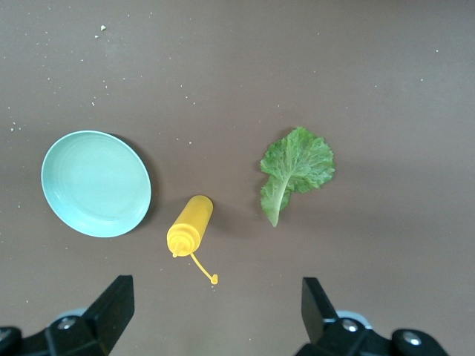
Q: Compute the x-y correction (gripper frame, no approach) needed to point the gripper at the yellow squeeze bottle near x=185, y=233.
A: Left 6 cm, then down 4 cm.
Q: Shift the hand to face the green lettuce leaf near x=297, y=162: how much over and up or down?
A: Right 11 cm, then up 5 cm.
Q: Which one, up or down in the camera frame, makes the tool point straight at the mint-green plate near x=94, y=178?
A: Up.
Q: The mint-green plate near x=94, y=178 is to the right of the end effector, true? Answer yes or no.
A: No.
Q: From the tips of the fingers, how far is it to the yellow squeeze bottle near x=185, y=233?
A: 23 cm.
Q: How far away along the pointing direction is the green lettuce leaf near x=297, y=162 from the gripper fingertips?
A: 33 cm.
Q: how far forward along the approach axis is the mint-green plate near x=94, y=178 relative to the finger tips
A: 37 cm.
